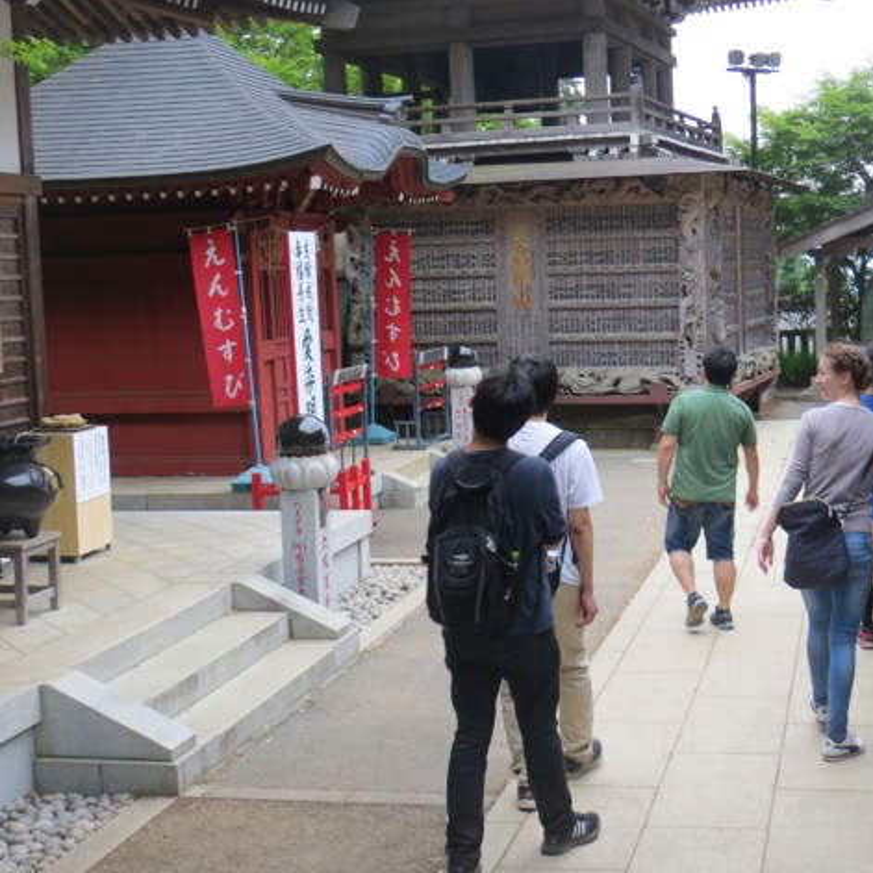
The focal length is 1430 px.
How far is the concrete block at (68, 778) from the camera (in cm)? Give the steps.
Opposite edges: (34, 775), (102, 778)
Real size: about 31.6 cm
Size in pixels = sqrt((102 - 34)^2 + (778 - 775)^2) = 68 px
Distance = focal length * real size / size in pixels = 1430 * 31.6 / 68 = 664.5 cm
